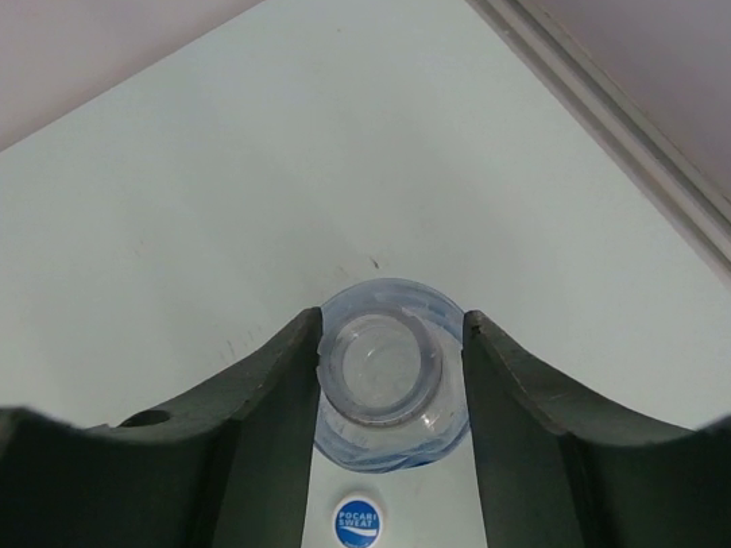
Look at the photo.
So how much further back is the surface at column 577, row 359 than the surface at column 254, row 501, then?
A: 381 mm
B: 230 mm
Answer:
B
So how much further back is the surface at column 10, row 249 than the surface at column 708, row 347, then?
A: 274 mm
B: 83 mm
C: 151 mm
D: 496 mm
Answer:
B
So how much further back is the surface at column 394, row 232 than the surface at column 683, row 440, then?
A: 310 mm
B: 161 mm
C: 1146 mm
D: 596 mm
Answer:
A
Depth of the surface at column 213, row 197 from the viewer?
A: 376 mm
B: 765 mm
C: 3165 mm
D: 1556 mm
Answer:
A
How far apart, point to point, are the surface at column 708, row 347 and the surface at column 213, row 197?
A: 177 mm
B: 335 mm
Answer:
B
